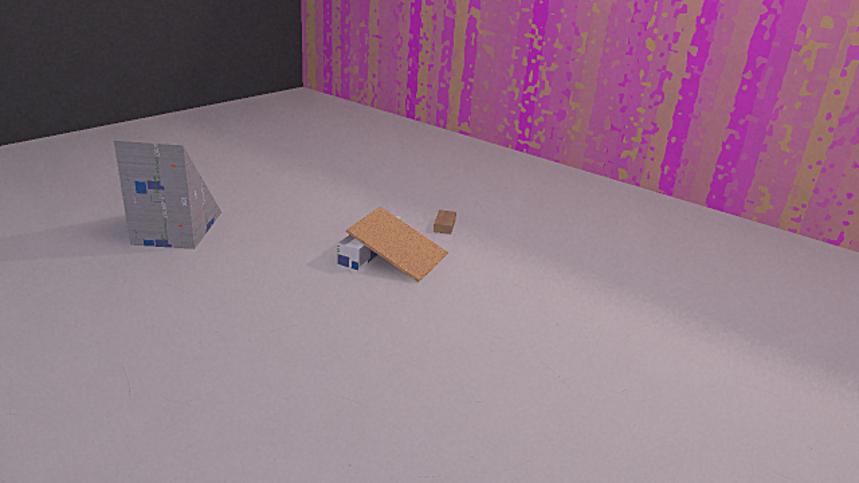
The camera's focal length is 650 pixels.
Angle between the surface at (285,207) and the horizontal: 0 degrees
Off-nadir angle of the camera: 63 degrees
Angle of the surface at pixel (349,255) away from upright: 1 degree
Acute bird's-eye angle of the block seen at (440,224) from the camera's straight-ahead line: 7 degrees
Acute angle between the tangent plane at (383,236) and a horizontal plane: 21 degrees
